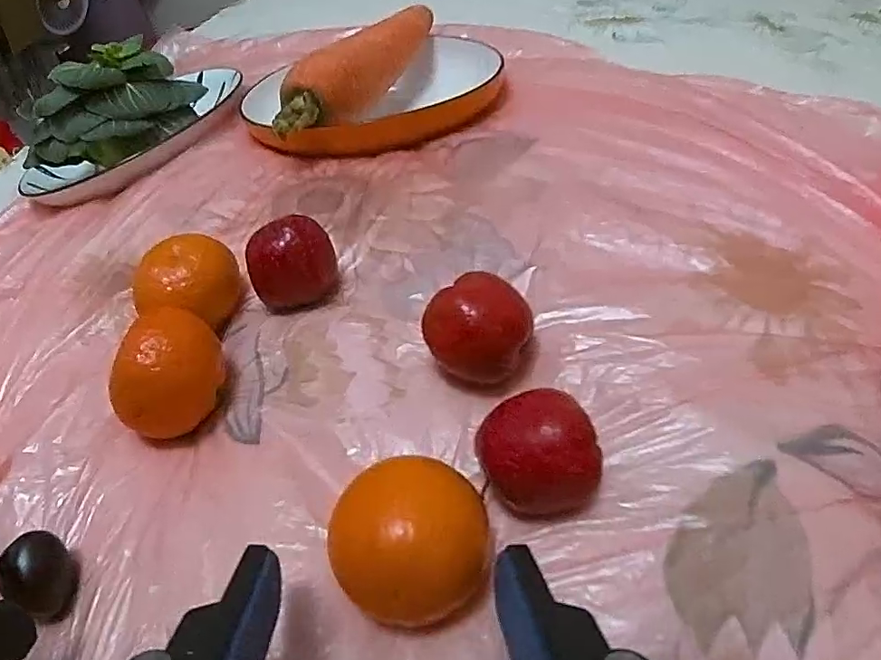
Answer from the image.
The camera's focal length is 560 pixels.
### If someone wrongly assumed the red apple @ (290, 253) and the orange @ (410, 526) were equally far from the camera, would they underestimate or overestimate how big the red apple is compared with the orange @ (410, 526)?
Underestimate

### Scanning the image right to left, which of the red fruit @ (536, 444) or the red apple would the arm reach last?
The red apple

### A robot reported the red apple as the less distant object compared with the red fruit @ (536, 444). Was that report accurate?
No

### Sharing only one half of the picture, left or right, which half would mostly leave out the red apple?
Right

